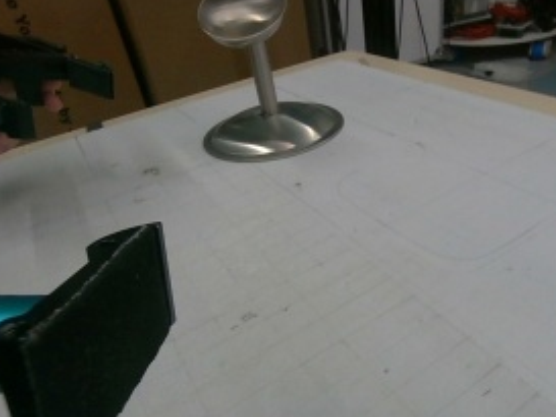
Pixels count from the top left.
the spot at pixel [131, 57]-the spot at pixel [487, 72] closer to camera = the spot at pixel [131, 57]
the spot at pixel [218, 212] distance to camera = 35 centimetres
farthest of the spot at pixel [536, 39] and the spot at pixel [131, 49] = the spot at pixel [536, 39]
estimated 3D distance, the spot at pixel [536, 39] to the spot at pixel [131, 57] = 223 centimetres
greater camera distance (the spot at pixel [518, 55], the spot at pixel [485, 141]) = the spot at pixel [518, 55]
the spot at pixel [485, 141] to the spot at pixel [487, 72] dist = 244 centimetres
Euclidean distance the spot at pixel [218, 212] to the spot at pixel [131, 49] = 169 centimetres
